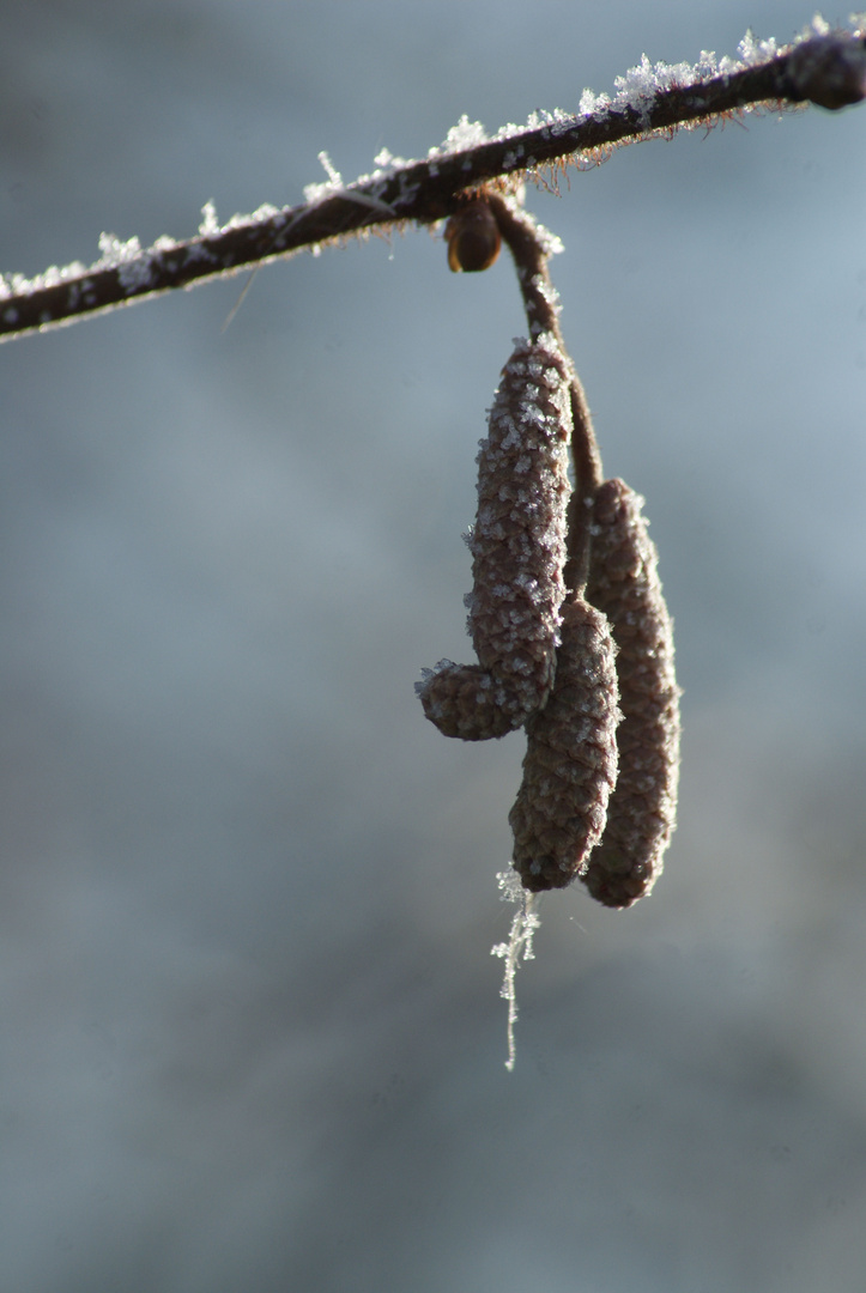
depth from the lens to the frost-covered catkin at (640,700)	69 millimetres
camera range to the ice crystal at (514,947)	73 millimetres
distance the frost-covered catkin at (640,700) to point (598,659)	11 millimetres
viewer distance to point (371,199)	58 millimetres
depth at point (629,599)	69 millimetres
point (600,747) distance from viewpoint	59 millimetres
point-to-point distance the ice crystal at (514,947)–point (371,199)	42 millimetres
